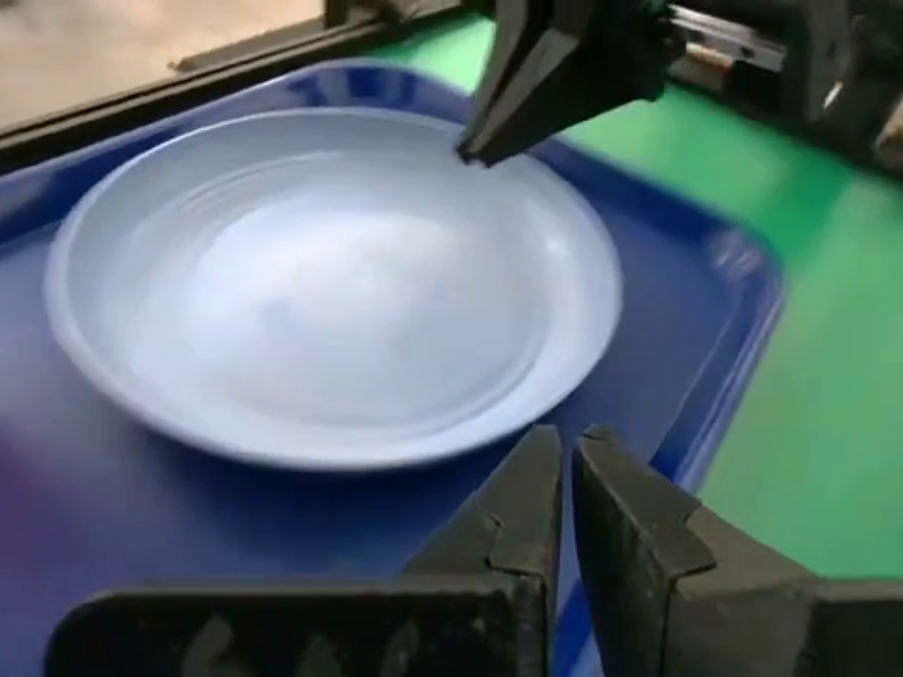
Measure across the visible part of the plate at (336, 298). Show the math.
Actual size ~ 24.2 cm
Edge pixels: (46, 289), (621, 289)
Size in pixels = 621 - 46 = 575 px
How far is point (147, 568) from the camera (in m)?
0.208
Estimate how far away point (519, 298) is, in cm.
31.8
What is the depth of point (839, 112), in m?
0.506
